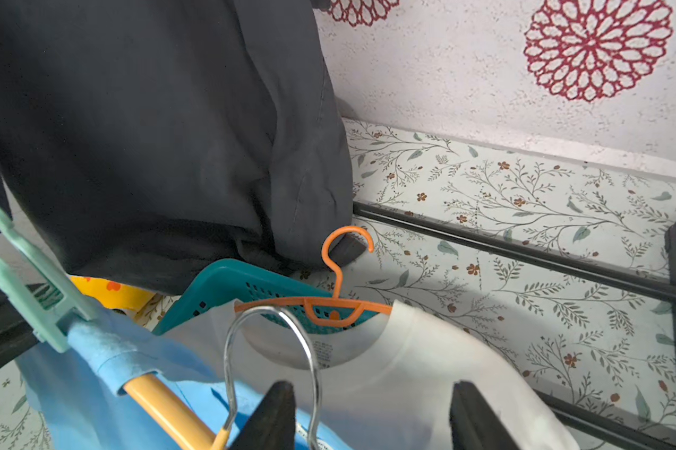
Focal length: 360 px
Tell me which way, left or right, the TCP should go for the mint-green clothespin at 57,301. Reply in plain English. The mint-green clothespin at 57,301 is positioned to the gripper's left.
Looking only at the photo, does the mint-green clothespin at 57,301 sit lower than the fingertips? No.
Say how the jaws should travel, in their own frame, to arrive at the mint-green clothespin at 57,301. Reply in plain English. The TCP reaches the mint-green clothespin at 57,301 after a tool-frame translation of 0.160 m to the left, 0.034 m down and 0.074 m forward.
